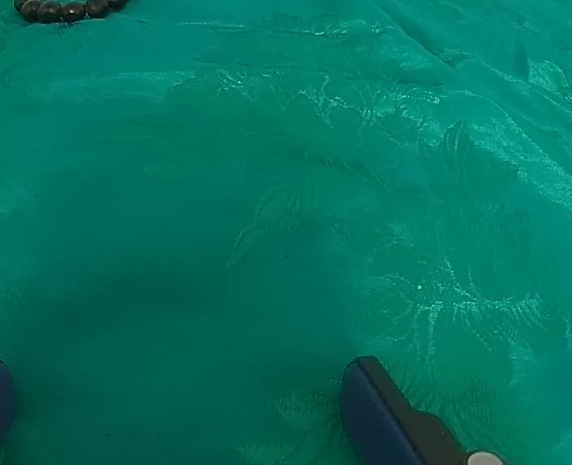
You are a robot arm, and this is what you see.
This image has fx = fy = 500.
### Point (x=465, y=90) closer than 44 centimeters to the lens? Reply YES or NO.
YES

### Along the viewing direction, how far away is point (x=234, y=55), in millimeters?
212 millimeters

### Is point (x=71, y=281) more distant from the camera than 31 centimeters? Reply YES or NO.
NO

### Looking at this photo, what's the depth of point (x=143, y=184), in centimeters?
16 centimeters

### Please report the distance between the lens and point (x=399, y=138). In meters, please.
0.19 meters

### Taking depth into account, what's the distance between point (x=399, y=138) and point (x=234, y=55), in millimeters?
82 millimeters

